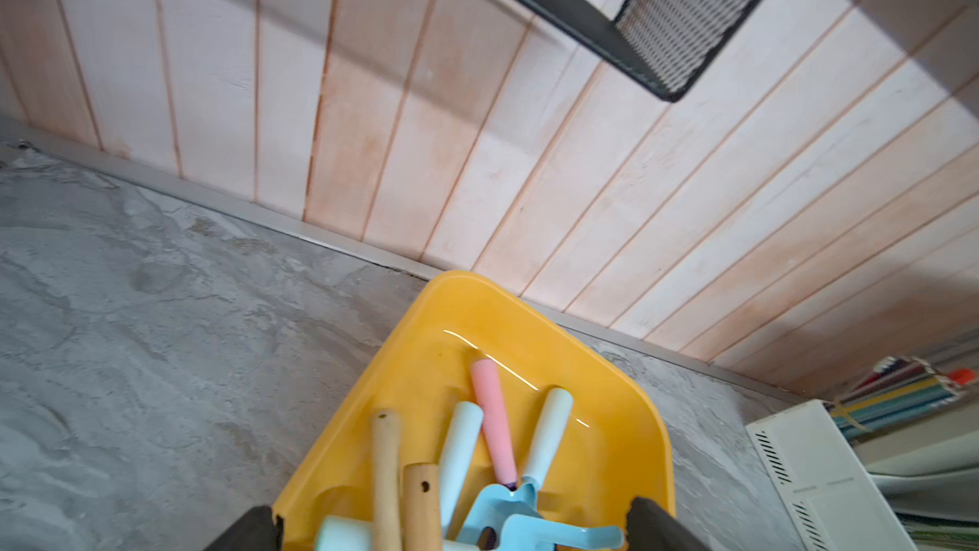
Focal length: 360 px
farther from the fingertips — the pink handle seen at x=483, y=369 or the round-ended wooden handle seen at x=386, y=419?
=> The pink handle.
Determine whether the shallow yellow plastic tray seen at x=465, y=322 lies to the right or left of the gripper in image coordinates.
=> Right.
Using the round-ended wooden handle seen at x=386, y=419 as the origin, is the shallow yellow plastic tray seen at x=465, y=322 up or down along the image's vertical axis?
=> Up.
